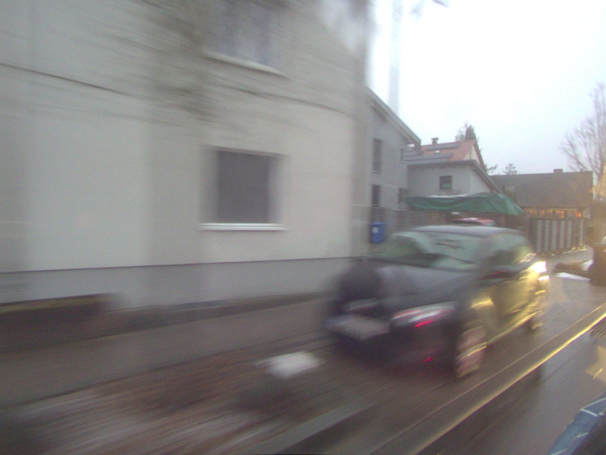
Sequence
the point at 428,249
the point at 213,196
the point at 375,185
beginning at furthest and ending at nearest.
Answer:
the point at 375,185
the point at 213,196
the point at 428,249

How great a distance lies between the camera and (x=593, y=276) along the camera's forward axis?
435 inches

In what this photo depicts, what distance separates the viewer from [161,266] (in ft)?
19.2

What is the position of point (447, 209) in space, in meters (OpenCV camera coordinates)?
(6.92, -0.85, 18.24)

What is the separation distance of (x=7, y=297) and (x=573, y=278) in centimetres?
1260

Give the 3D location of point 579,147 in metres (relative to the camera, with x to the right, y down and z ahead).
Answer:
(8.95, -2.51, 12.48)

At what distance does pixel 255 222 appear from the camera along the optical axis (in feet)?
22.4

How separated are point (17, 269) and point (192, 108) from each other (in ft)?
13.5

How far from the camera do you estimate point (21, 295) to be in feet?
16.1

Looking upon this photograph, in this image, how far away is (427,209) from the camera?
61.8 feet

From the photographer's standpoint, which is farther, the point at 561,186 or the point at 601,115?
the point at 561,186

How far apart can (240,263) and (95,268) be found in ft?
7.49

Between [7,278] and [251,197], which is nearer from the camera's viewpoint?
[7,278]

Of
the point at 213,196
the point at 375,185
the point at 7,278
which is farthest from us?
the point at 375,185

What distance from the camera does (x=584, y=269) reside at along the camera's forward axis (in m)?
11.5

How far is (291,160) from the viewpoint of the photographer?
23.1 feet

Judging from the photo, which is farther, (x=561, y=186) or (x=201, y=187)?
(x=561, y=186)

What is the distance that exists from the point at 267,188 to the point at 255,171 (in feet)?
1.21

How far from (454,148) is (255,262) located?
3938 centimetres

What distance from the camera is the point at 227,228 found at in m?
6.41

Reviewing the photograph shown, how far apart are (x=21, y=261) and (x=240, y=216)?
326 centimetres

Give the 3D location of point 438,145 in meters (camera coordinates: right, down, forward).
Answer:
(15.28, -8.92, 42.95)

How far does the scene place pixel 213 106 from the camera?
237 centimetres
